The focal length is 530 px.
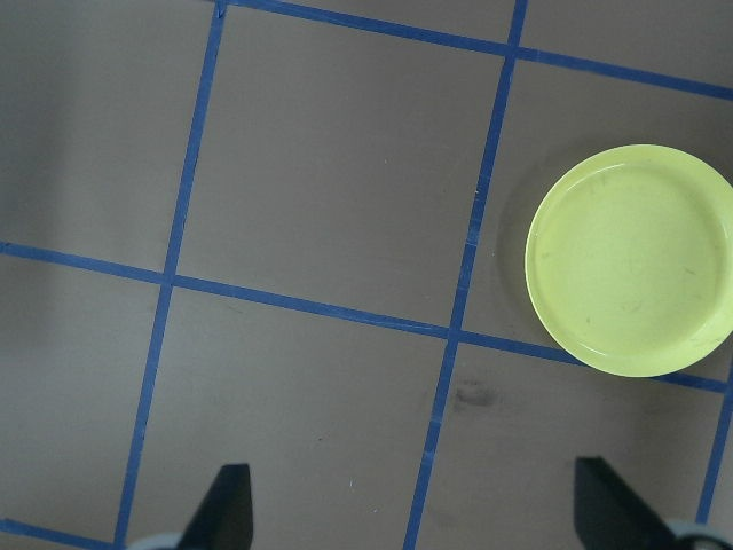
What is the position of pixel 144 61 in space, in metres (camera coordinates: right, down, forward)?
(-0.187, -0.176, 0.437)

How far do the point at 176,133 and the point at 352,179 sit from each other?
150 mm

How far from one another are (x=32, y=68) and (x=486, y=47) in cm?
37.6

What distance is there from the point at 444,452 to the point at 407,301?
0.430ft

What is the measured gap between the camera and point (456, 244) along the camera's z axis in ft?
1.443

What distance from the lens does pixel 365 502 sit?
450 millimetres

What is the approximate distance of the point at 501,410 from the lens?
0.445m

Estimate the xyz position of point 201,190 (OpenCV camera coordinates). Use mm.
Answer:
(-141, -70, 441)

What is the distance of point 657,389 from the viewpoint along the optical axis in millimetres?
443

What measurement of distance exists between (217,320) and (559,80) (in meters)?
0.346

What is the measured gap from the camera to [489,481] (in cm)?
44.8

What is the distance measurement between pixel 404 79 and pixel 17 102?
32.3cm

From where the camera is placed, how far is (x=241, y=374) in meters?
0.446

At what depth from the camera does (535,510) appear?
44.8 centimetres

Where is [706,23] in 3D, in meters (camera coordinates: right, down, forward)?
(0.274, -0.206, 0.431)

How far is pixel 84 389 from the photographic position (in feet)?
1.470

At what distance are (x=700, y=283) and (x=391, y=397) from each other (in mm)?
272

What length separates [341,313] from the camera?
443mm
